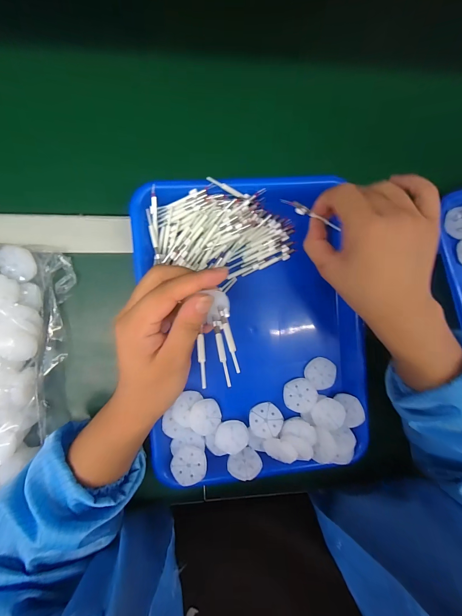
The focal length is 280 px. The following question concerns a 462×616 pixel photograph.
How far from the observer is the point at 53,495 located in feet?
0.799

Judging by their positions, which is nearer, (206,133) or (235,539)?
(235,539)

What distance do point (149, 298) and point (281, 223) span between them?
0.189 meters

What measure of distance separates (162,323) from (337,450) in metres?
0.252

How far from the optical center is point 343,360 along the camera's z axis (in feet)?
1.143

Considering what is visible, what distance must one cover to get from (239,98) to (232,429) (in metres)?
0.742

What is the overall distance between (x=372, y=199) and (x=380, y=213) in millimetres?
16

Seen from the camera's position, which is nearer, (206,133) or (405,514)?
(405,514)

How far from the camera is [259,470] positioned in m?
0.314

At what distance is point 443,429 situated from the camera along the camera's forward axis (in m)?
0.282

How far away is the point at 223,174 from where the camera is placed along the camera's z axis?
2.528 feet

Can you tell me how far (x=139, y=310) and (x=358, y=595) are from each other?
270 millimetres

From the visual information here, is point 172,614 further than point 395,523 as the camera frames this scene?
No

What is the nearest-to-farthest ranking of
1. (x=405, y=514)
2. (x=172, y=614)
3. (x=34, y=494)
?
1. (x=172, y=614)
2. (x=34, y=494)
3. (x=405, y=514)

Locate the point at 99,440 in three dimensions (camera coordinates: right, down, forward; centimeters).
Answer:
(-11.6, 11.7, 25.1)

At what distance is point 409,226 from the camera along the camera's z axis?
23.2 centimetres

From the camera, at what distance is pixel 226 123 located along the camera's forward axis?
71.9 centimetres

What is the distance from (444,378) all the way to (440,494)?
11.8cm

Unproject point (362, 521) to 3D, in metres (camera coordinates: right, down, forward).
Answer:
(0.127, 0.205, 0.273)

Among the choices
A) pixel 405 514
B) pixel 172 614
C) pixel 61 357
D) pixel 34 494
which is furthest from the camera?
pixel 61 357

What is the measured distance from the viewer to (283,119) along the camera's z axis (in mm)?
690

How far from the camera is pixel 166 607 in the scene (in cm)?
20.5

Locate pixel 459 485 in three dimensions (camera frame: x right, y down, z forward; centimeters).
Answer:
(21.9, 17.0, 27.2)
